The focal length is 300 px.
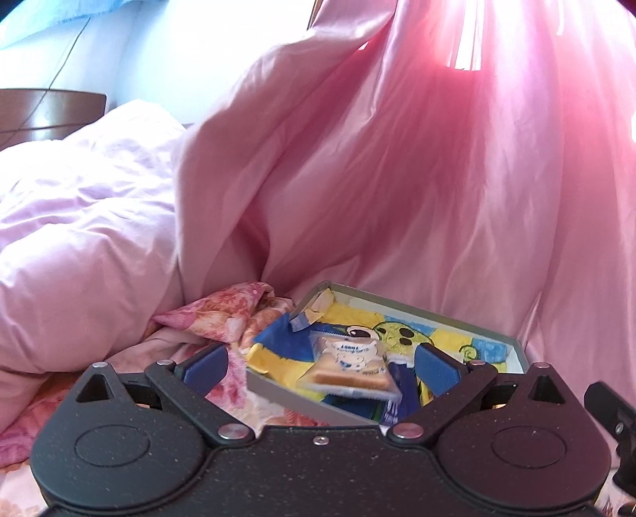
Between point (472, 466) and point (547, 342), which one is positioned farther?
point (547, 342)

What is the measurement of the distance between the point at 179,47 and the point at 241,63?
337mm

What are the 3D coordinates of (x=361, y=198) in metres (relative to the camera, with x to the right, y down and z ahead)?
(0.073, -0.139, 0.530)

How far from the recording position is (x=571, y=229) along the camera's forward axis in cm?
39.4

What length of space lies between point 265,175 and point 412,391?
35.4 centimetres

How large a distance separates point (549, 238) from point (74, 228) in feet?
2.22

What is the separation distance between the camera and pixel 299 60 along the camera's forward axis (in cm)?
33.1

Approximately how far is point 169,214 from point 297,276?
0.24 metres

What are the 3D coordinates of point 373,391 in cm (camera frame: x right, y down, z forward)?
(5.2, 11.7, 27.8)

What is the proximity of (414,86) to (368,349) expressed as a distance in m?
0.43

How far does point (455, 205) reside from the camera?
473mm

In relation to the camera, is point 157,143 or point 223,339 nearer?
point 223,339

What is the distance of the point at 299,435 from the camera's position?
62 mm

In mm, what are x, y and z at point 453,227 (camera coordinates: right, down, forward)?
(229, -82, 475)

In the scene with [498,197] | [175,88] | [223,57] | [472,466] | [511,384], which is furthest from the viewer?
[175,88]

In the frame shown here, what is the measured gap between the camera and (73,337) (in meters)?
0.24

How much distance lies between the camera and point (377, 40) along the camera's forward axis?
370 mm

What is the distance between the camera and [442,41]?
0.43m

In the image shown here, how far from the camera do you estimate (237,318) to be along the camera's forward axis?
0.38m

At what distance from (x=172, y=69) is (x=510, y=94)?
3.347 ft

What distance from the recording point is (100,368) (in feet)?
0.25

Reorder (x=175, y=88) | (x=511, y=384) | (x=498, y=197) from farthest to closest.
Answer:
(x=175, y=88), (x=498, y=197), (x=511, y=384)

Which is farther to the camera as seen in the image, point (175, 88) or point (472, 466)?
point (175, 88)
